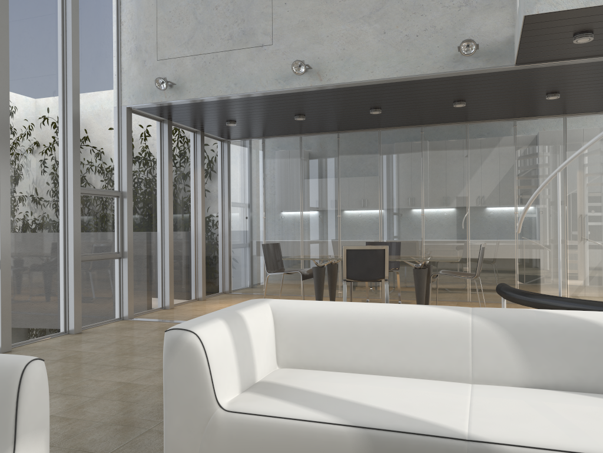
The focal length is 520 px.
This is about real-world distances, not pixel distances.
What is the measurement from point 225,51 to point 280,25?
0.73 metres

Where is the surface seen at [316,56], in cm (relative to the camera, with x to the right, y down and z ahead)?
(17, -187, 575)

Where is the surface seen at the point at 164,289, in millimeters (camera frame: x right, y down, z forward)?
(-1956, 896, 7462)

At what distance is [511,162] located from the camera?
7627 mm

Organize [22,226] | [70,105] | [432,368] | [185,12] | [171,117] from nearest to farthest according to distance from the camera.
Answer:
1. [432,368]
2. [22,226]
3. [70,105]
4. [185,12]
5. [171,117]

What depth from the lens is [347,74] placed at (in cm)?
564

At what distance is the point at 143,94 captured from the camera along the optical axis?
6.50 m

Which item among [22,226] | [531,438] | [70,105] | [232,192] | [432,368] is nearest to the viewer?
[531,438]

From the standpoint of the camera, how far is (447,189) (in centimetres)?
795

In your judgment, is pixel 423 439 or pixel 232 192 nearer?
pixel 423 439

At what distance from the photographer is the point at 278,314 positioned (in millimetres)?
2925

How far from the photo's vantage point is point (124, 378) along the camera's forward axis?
399cm

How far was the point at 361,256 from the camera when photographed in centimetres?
613

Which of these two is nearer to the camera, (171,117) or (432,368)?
(432,368)

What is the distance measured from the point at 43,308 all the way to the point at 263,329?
3.66 metres

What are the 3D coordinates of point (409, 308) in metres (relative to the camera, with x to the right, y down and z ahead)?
(0.57, 0.43, 2.74)

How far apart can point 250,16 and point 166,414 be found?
4930 millimetres

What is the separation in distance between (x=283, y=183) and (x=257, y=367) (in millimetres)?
6379

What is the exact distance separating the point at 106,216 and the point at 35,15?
2.31m

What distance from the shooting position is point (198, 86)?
20.5 feet

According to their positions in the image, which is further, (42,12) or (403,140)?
(403,140)

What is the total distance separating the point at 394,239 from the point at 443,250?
30.1 inches

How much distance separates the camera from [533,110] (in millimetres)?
7046
